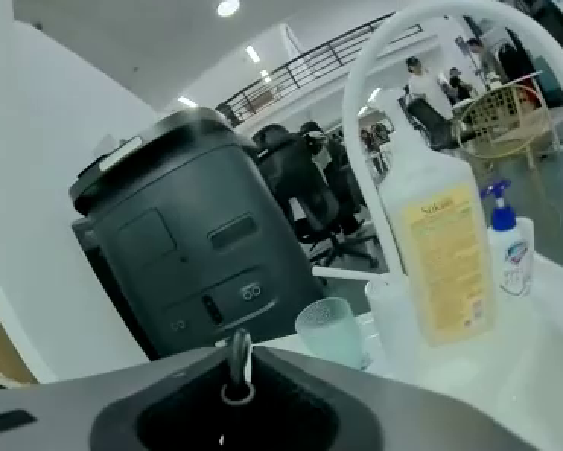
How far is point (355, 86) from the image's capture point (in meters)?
0.190

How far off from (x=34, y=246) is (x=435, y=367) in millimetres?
800

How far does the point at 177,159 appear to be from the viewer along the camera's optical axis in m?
0.528

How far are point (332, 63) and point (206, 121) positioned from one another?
563.9 cm

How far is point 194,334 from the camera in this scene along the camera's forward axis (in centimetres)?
56.8

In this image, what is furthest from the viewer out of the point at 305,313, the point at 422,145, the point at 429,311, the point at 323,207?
the point at 323,207

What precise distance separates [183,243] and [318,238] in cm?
117.0

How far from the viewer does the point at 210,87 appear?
5082 mm

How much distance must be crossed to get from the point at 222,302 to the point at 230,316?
4.4cm

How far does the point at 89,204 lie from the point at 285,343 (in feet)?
2.048

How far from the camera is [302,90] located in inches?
191.24

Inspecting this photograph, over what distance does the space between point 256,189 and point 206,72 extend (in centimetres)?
588.3

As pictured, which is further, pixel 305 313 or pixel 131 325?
pixel 131 325

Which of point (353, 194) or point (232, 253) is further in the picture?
point (353, 194)

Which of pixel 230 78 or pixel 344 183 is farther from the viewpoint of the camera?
pixel 230 78

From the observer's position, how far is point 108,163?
0.447 meters

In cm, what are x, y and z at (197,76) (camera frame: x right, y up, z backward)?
(-195.9, 365.9, -483.3)

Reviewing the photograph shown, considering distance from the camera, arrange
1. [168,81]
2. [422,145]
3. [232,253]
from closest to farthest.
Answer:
[422,145]
[232,253]
[168,81]

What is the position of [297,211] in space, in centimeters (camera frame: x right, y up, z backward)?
(10.6, 9.6, -152.0)

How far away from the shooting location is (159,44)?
3603 mm

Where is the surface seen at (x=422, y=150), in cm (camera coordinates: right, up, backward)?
(14.3, 7.6, -21.4)

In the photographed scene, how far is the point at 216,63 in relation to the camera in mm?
4769

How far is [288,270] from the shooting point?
0.600 meters
